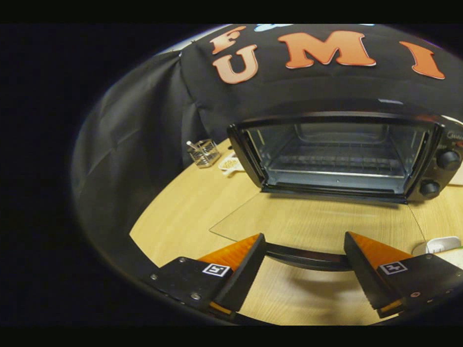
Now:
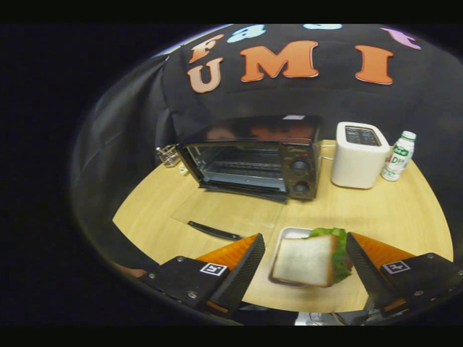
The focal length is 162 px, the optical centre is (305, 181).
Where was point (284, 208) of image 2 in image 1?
[398, 215]
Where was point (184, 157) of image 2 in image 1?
[241, 148]
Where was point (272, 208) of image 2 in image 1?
[382, 216]
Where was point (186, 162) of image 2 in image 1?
[245, 155]
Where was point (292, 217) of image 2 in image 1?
[412, 225]
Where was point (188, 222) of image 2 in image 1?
hidden
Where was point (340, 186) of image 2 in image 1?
hidden
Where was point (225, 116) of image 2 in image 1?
[272, 106]
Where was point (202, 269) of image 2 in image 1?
on the gripper
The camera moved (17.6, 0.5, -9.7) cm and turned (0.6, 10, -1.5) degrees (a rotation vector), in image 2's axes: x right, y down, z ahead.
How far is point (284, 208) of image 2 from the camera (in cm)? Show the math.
In image 1: (398, 215)
Lens distortion: too large to triangulate
Depth ≈ 39.0 cm
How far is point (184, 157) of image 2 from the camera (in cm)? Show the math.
In image 1: (241, 148)
Lens distortion: too large to triangulate
Depth ≈ 36.3 cm
